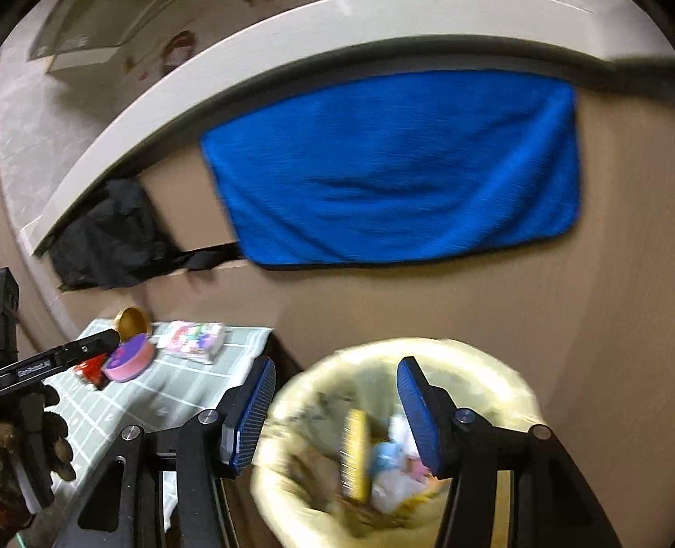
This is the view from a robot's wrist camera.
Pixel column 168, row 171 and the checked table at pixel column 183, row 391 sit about 26.8 cm from each other.
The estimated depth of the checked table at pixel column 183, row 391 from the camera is 28.0 cm.
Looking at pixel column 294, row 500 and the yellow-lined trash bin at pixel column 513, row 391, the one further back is the yellow-lined trash bin at pixel column 513, row 391.
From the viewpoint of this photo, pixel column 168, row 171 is 27.3 cm away.
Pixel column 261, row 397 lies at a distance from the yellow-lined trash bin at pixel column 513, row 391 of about 20.7 cm.
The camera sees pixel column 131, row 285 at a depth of 38.2 cm.
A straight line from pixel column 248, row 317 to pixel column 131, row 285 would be 24.0 cm long.
